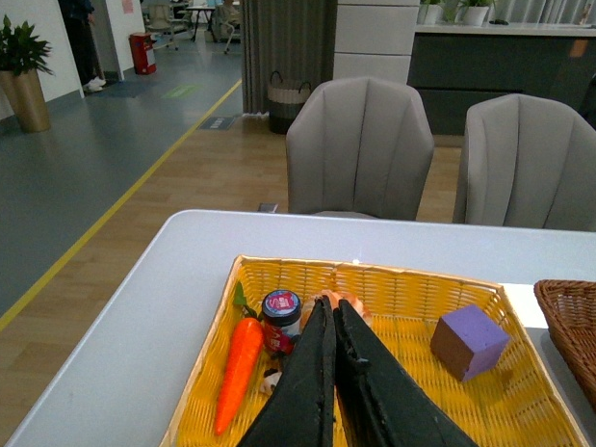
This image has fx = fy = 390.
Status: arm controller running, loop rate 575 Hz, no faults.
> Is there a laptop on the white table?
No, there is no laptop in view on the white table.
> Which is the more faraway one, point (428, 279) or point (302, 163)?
point (302, 163)
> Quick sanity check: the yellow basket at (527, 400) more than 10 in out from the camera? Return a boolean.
true
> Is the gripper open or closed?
It looks closed.
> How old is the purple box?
The photo can't show how old the purple box is.
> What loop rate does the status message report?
The reported loop rate is 575 Hz.
